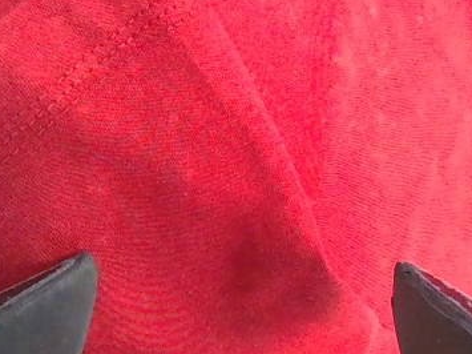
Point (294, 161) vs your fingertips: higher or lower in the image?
Higher.

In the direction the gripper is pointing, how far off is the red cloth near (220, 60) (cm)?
4.7 centimetres.

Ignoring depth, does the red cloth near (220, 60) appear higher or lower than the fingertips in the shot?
Higher.

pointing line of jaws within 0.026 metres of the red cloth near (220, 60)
Nope.

